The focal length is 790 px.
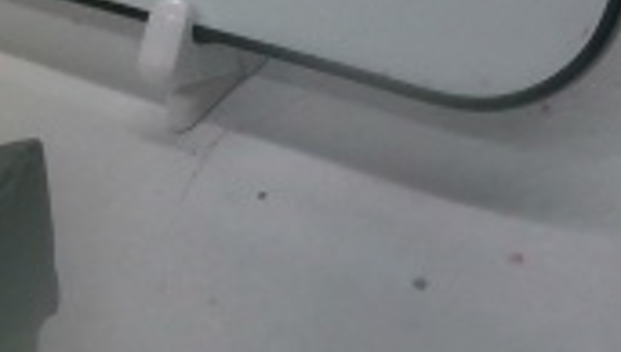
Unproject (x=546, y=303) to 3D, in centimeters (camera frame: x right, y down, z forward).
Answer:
(4.9, 2.6, 16.4)

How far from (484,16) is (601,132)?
2.00 inches

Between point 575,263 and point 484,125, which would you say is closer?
point 575,263

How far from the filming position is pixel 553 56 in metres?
0.160

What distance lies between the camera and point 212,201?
19.6cm

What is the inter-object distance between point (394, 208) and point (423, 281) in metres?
0.022

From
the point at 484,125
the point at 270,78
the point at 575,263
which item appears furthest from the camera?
the point at 270,78

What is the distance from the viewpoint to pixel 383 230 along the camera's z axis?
18.2 cm

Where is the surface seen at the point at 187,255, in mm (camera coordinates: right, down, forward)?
(-28, 18, 185)

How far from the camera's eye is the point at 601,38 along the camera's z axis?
156mm

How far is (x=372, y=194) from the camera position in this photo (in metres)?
0.190

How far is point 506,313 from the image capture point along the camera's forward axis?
16.3 cm

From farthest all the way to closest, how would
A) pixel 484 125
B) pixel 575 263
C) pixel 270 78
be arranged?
1. pixel 270 78
2. pixel 484 125
3. pixel 575 263

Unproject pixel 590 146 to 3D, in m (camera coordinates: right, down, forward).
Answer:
(0.069, -0.007, 0.191)

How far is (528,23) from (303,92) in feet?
0.246

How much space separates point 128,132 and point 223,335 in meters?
0.074

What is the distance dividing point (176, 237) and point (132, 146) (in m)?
0.036

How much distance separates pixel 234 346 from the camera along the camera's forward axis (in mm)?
166

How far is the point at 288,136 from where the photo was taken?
8.18 inches

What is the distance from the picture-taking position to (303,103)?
21.6 centimetres
